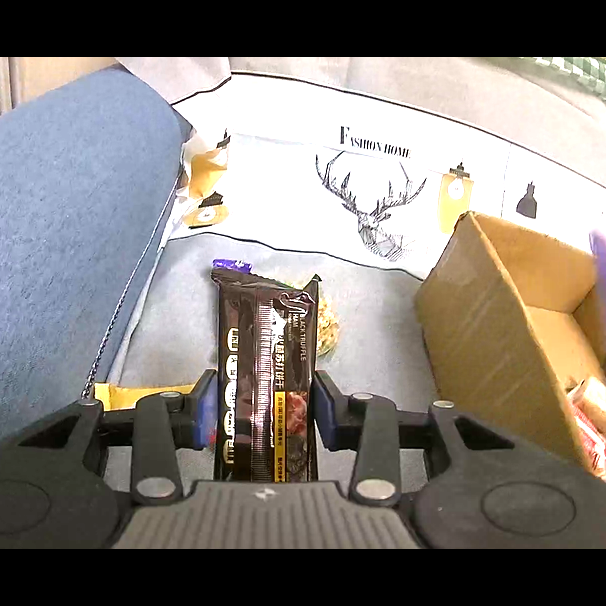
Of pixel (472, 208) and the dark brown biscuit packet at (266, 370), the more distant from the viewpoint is pixel (472, 208).
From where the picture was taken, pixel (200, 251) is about 15.7 inches away.
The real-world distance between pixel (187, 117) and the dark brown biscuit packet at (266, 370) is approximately 13.9 inches.
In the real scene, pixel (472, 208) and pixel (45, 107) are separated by 24.5 inches, point to point.
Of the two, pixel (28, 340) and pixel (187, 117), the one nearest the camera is pixel (28, 340).
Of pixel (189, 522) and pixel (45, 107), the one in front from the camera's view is pixel (189, 522).
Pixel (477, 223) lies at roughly 12.9 inches from the camera.
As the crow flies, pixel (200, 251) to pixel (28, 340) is 10.5 inches.
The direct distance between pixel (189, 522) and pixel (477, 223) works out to 13.8 inches.
